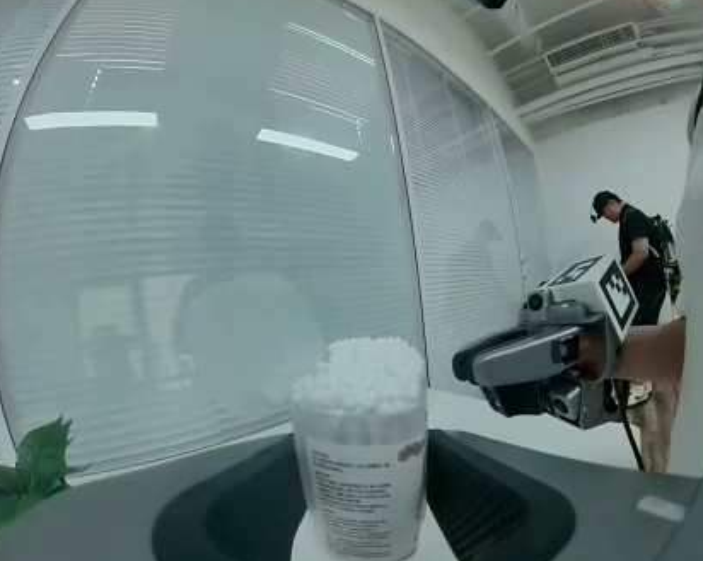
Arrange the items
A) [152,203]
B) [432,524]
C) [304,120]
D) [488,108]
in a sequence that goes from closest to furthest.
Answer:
[432,524], [152,203], [304,120], [488,108]

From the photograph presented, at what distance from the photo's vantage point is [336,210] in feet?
2.222

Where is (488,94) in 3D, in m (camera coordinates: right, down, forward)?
(1.027, -1.477, 1.636)

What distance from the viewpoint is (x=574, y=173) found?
80.22 inches

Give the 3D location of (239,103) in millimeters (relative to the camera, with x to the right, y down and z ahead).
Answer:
(-273, -434, 548)

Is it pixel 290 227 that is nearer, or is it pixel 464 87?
pixel 290 227

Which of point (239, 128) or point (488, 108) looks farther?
point (488, 108)

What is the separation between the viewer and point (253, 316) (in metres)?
0.525

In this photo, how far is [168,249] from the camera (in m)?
0.443

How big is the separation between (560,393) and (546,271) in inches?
89.61

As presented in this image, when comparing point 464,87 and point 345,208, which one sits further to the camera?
point 464,87

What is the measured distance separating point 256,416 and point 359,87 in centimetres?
102.3

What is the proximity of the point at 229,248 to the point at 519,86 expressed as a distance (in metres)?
3.395

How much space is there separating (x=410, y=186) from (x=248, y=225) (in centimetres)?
56.6

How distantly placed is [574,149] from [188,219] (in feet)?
10.888

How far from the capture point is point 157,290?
42.4cm

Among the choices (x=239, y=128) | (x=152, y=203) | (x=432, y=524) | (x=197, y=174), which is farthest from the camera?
(x=239, y=128)

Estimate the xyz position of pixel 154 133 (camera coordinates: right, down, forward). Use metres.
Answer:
(-0.408, -0.311, 0.436)

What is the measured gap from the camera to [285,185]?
1.972ft

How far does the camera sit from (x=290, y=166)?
614mm

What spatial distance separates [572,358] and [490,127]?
1.908 meters

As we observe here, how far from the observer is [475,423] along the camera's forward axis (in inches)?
15.87

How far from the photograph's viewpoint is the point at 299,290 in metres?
0.592
